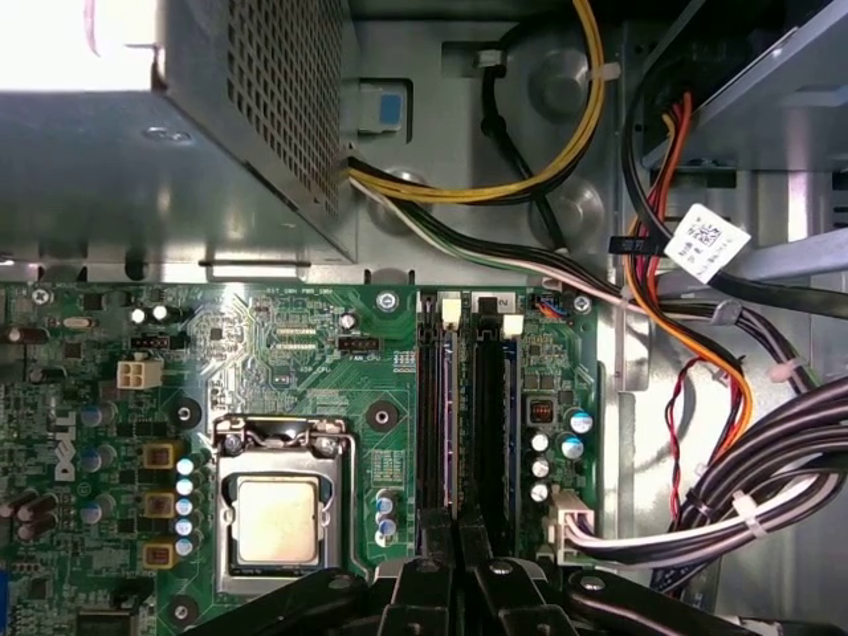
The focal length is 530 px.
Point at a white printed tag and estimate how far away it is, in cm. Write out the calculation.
Location: (705, 244)
Edge pixels: (678, 223), (729, 262)
Apparent size = sqrt((729 - 678)^2 + (262 - 223)^2) = 64 px
True size ≈ 1.4 cm
Depth = focal length * true size / apparent size = 530 * 1.4 / 64 = 11.6 cm
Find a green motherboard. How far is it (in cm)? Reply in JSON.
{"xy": [187, 424], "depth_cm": 19.7}
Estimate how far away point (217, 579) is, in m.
0.191
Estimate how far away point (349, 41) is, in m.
0.183
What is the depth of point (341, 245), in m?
0.175
